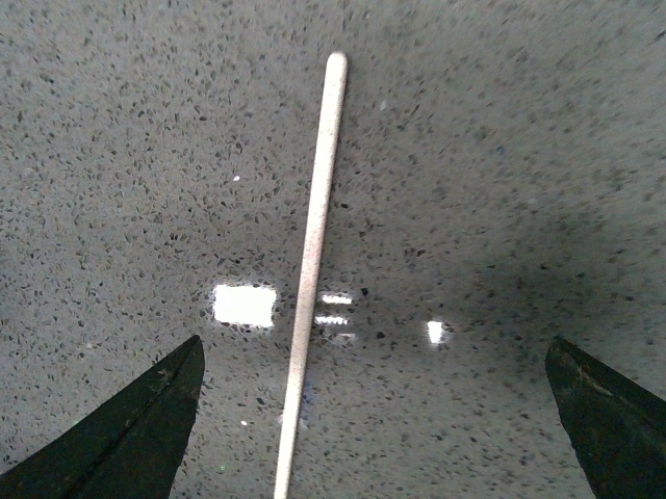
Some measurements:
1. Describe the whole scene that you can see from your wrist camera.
A single thin, pale stick lies on a dark grey speckled surface, running from near the top of the view down to the bottom edge. Bright white reflections shine on the glossy surface around it. The dark tips of my gripper show at the lower left and lower right.
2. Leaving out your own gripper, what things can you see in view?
I can see one thin, pale stick on a speckled grey surface.
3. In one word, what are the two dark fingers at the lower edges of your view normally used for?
Gripping
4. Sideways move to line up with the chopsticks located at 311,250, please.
My estimate is 1.6 cm to the left.
